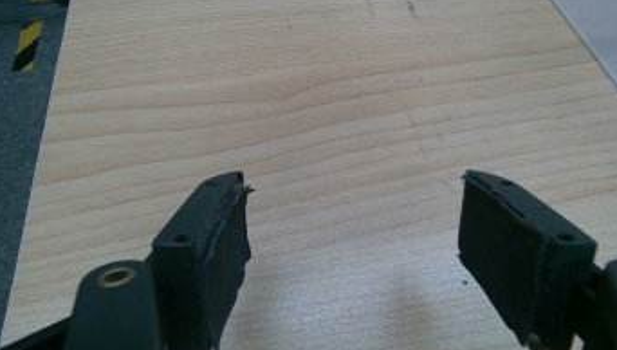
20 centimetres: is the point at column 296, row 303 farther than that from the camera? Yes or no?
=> No
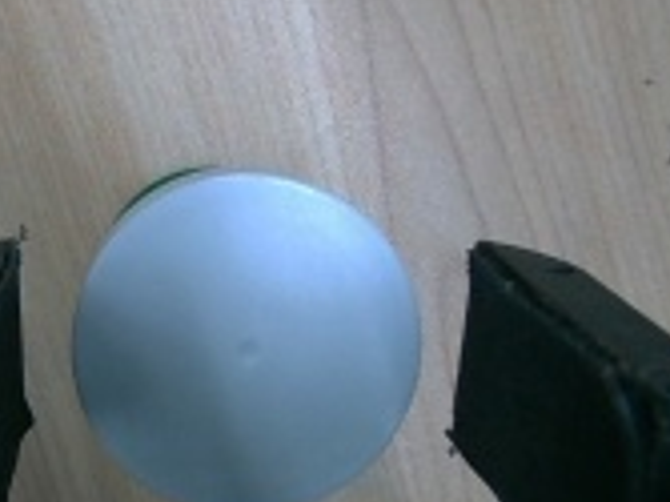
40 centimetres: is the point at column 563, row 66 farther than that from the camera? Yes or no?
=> No
